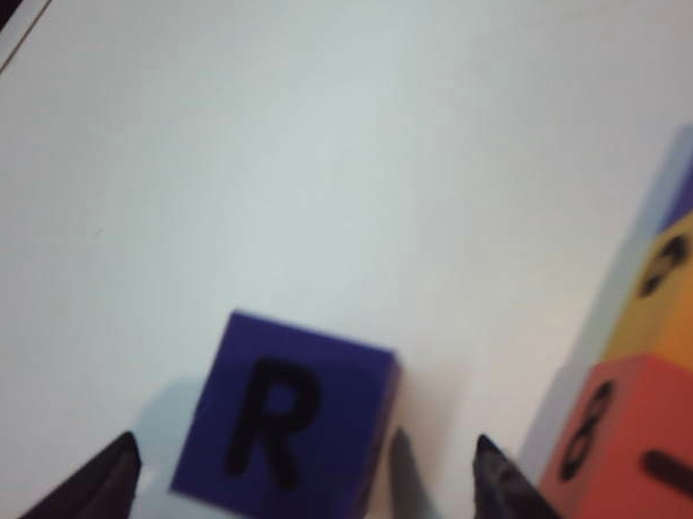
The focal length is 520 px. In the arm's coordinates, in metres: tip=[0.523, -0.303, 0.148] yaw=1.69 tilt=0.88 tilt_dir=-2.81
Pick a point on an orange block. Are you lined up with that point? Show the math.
Orange block: pixel (630, 458)
Spot straight below the gripper: (358, 448)
Offset right in the image ≈ 0.066 m
Offset up in the image ≈ -0.001 m
Image right, in the arm's axes = (cos(yaw), sin(yaw)) = (cos(1.69), sin(1.69)) = (-0.119, 0.993)
Image up, in the arm's axes = (-sin(yaw), cos(yaw)) = (-0.993, -0.119)
Move = offset right × image right + offset up × image up = 0.066 × (-0.119, 0.993) + (-0.001) × (-0.993, -0.119) = (-0.007, 0.066) m
Target = tip + move = (0.523, -0.303) + (-0.007, 0.066) = (0.516, -0.237) m
Distance to move = √((-0.007)² + 0.066²) = 0.066 m
Lined up (within 0.02 m)? 0.066 ≥ 0.02, so no
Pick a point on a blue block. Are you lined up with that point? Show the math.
Blue block: pixel (286, 433)
Spot straight below the gripper: (358, 448)
Offset right in the image ≈ -0.020 m
Offset up in the image ≈ 0.003 m
Image right, in the arm's axes = (cos(yaw), sin(yaw)) = (cos(1.69), sin(1.69)) = (-0.119, 0.993)
Image up, in the arm's axes = (-sin(yaw), cos(yaw)) = (-0.993, -0.119)
Move = offset right × image right + offset up × image up = -0.020 × (-0.119, 0.993) + 0.003 × (-0.993, -0.119) = (-0.001, -0.020) m
Target = tip + move = (0.523, -0.303) + (-0.001, -0.020) = (0.522, -0.323) m
Distance to move = √((-0.001)² + (-0.020)²) = 0.02002 m
Lined up (within 0.02 m)? 0.02002 ≥ 0.02, so no
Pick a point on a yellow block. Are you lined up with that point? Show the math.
Yellow block: pixel (666, 319)
Spot straight below the gripper: (358, 448)
Offset right in the image ≈ 0.079 m
Offset up in the image ≈ 0.033 m
Image right, in the arm's axes = (cos(yaw), sin(yaw)) = (cos(1.69), sin(1.69)) = (-0.119, 0.993)
Image up, in the arm's axes = (-sin(yaw), cos(yaw)) = (-0.993, -0.119)
Move = offset right × image right + offset up × image up = 0.079 × (-0.119, 0.993) + 0.033 × (-0.993, -0.119) = (-0.042, 0.075) m
Target = tip + move = (0.523, -0.303) + (-0.042, 0.075) = (0.481, -0.228) m
Distance to move = √((-0.042)² + 0.075²) = 0.086 m
Lined up (within 0.02 m)? 0.086 ≥ 0.02, so no
